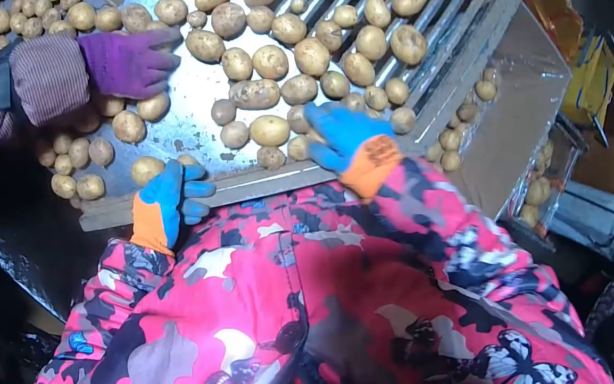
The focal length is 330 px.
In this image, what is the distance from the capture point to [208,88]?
0.462 metres

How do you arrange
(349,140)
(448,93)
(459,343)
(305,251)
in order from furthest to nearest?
(448,93) → (349,140) → (305,251) → (459,343)

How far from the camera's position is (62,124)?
1.367 feet

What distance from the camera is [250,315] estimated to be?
19.2 centimetres

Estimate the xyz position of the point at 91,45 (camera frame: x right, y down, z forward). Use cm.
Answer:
(-26.2, -17.7, 30.9)

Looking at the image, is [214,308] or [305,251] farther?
[305,251]

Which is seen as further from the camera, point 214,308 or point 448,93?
point 448,93

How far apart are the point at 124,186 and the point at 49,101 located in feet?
0.742

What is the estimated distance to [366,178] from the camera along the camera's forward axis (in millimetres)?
394

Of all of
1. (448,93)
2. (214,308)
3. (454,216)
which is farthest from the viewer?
(448,93)

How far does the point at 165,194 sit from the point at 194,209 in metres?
0.054

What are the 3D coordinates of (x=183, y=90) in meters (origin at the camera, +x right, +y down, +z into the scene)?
(-0.187, -0.155, 0.458)

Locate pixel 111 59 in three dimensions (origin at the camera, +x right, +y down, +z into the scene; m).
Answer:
(-0.241, -0.162, 0.331)

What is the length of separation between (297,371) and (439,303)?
10.2 cm

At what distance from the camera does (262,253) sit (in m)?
0.235

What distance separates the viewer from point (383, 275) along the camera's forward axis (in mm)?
225

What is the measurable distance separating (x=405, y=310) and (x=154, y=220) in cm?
31.6

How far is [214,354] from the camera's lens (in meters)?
0.167

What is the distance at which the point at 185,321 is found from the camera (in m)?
0.187

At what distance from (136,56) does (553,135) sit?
1011mm

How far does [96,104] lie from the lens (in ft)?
1.350

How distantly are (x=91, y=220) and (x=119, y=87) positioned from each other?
227 mm

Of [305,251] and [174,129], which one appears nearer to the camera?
[305,251]
